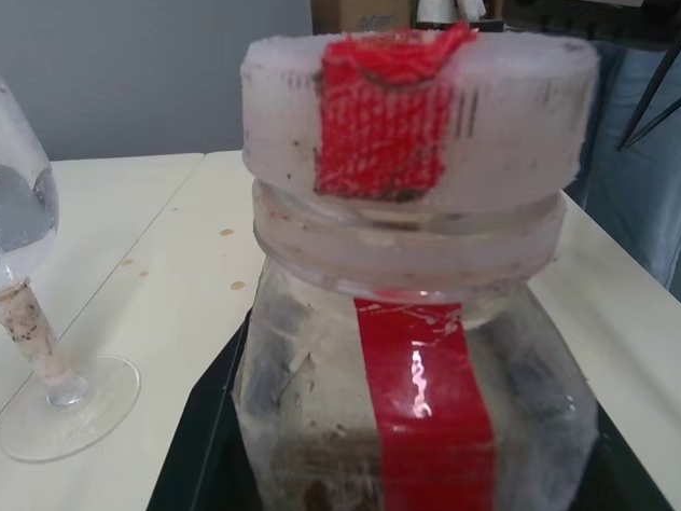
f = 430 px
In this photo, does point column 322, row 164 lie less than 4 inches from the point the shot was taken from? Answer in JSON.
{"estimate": true}
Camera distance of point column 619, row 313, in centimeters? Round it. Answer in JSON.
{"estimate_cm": 27}
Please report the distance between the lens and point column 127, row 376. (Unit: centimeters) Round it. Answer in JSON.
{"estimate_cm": 24}
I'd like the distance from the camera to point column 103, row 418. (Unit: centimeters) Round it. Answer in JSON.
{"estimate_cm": 22}
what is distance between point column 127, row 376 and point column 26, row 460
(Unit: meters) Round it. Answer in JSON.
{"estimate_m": 0.06}
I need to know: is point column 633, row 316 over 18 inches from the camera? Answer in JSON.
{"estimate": false}
